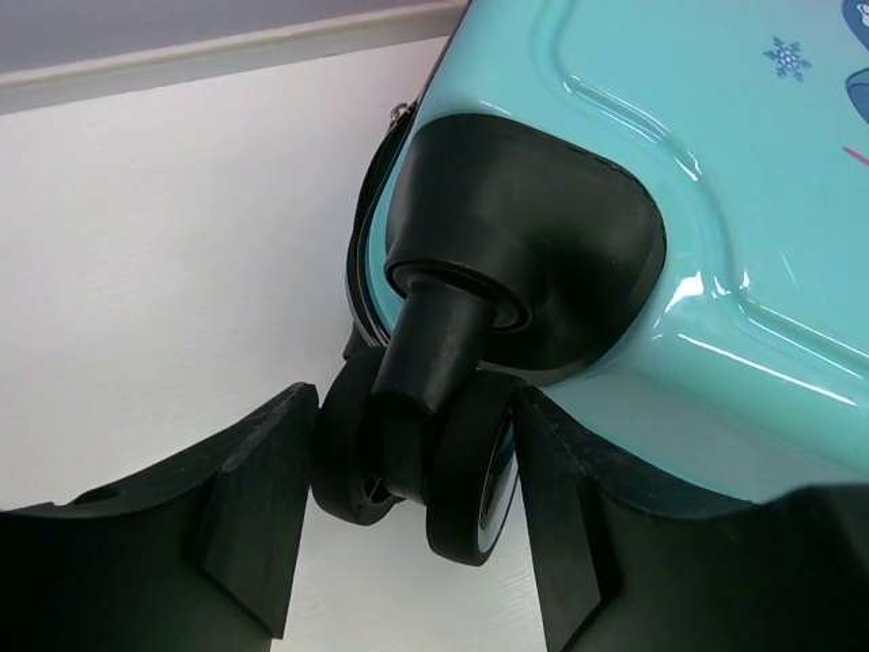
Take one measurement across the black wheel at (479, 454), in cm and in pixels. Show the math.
Real size ~ 5.1 cm
Opposite edges: (453, 560), (499, 374)
Apparent size = sqrt((499 - 453)**2 + (560 - 374)**2) = 192 px
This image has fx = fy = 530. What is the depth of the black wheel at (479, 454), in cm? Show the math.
Depth = focal length * real size / apparent size = 530 * 5.1 / 192 = 14.1 cm
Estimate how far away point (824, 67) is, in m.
0.16
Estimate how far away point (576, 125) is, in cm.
13.7
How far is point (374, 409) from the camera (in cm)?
13.6
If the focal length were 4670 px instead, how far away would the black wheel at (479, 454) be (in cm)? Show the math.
Depth = focal length * real size / apparent size = 4670 * 5.1 / 192 = 124.0 cm
